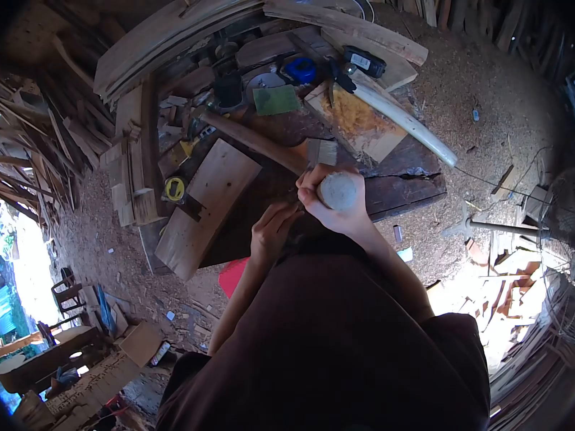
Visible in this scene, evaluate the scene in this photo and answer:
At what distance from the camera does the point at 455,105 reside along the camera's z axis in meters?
1.17

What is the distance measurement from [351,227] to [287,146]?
267 mm

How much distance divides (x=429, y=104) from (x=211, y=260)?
1.67 metres

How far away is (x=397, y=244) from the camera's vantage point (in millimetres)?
1289

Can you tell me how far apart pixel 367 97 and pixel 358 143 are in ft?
0.34

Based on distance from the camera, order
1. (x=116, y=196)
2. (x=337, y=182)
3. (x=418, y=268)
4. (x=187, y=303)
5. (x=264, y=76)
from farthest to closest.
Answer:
(x=187, y=303) > (x=418, y=268) > (x=264, y=76) > (x=116, y=196) > (x=337, y=182)

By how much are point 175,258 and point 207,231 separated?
0.371ft

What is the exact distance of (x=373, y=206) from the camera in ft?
1.47

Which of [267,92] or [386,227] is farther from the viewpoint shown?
[386,227]

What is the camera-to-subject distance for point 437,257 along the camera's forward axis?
1.26 metres

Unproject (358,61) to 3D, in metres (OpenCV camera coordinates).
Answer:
(0.159, -0.347, 0.388)

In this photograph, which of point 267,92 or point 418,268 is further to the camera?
point 418,268

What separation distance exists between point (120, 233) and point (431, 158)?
208.8cm

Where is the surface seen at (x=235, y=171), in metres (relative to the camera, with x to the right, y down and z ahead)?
(-0.108, -0.092, 0.445)

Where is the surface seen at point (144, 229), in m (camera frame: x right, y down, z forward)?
(-0.399, 0.037, 0.519)

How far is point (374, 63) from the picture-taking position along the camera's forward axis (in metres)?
0.37

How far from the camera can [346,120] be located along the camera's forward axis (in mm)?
417

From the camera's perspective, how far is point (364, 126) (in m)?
0.41

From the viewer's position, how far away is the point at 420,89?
117.1cm

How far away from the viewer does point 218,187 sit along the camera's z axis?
451 millimetres

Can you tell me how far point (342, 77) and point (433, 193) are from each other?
1.086ft

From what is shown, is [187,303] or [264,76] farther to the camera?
[187,303]

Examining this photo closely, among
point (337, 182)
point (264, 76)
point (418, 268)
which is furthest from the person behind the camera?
point (418, 268)
